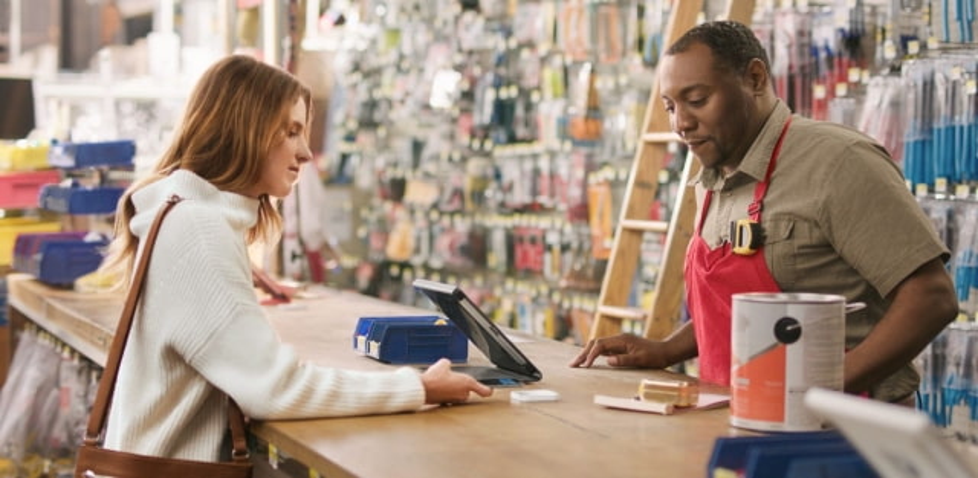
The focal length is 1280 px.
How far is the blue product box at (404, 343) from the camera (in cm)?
324.8
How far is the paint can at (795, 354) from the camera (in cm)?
209.0
